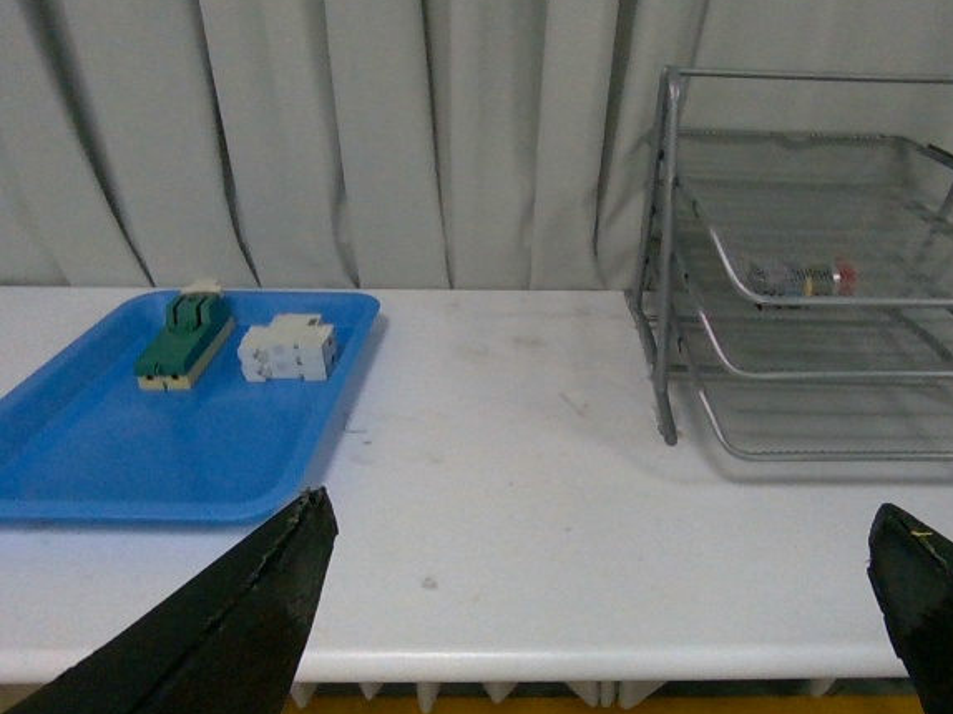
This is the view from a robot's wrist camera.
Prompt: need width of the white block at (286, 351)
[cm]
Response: around 8.3 cm

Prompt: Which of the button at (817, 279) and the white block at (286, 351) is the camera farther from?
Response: the white block

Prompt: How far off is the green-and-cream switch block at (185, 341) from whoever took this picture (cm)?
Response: around 60.8 cm

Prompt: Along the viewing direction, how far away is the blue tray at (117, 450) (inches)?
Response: around 20.7 in

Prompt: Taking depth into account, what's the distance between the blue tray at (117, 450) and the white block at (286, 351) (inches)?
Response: around 6.0 in

